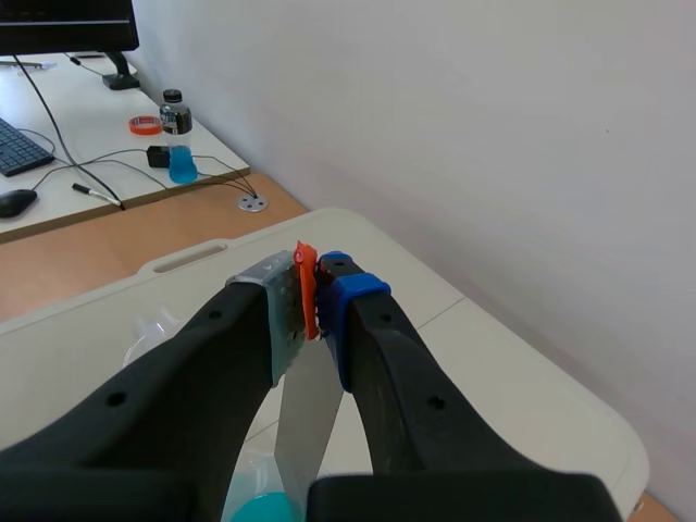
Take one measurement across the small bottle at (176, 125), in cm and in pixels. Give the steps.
True size ~ 22.6 cm
Edge pixels: (171, 90), (186, 182)
Apparent size = sqrt((186 - 171)**2 + (182 - 90)**2) = 93 px
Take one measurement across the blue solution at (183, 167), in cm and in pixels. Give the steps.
True size ~ 9.2 cm
Edge pixels: (183, 146), (183, 183)
Apparent size = 183 - 146 = 37 px
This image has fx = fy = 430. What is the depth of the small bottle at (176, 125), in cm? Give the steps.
Distance from the camera = focal length * true size / apparent size = 430 * 22.6 / 93 = 104.5 cm
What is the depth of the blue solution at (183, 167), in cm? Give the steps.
Distance from the camera = focal length * true size / apparent size = 430 * 9.2 / 37 = 106.9 cm
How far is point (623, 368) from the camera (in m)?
0.608
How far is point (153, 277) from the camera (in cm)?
54.2
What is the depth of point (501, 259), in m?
0.698
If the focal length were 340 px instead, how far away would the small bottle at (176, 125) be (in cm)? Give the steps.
Distance from the camera = focal length * true size / apparent size = 340 * 22.6 / 93 = 82.6 cm
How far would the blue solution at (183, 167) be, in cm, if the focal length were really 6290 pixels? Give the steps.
Distance from the camera = focal length * true size / apparent size = 6290 * 9.2 / 37 = 1564.0 cm
